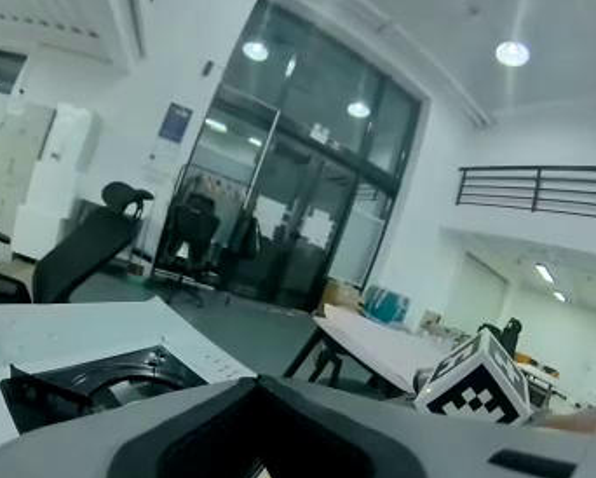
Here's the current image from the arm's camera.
<question>Which is closer to where the photo was taken from, the surface at (168, 116) or the surface at (485, 157)?</question>
<answer>surface at (168, 116)</answer>
<question>Straight-line distance, the surface at (142, 337) to the surface at (168, 116)? I need it in metres. Just the number.</question>
<answer>3.11</answer>
<question>What is the true 3D distance from the surface at (485, 157) to the surface at (333, 11)? I need it in metres. Just the number.</question>
<answer>3.90</answer>
<question>What distance is the surface at (142, 337) from the camera at? I need it in metres. Just the number.</question>
<answer>0.44</answer>
<question>How far does the surface at (117, 388) lie from the point of view of this shot? I need it in metres. Just the number.</question>
<answer>0.21</answer>
